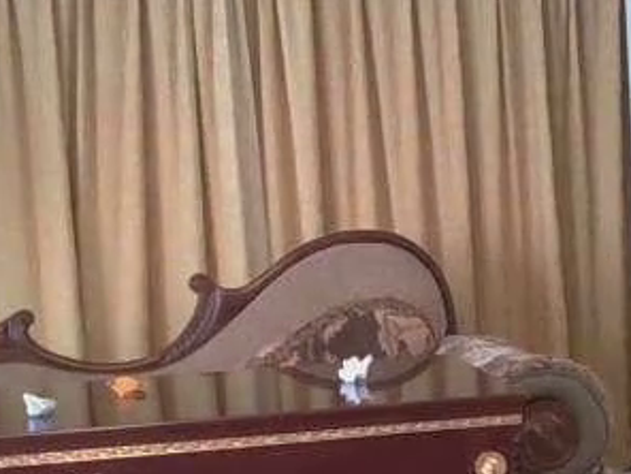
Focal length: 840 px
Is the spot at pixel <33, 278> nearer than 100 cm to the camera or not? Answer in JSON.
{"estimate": false}
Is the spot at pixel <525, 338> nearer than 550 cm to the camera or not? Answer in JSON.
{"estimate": true}
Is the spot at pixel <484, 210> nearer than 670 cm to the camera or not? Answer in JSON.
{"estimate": true}
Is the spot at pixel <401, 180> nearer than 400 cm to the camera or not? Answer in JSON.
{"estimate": true}
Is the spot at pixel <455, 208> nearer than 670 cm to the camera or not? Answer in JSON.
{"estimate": true}
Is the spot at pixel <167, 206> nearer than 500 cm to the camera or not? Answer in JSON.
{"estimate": true}
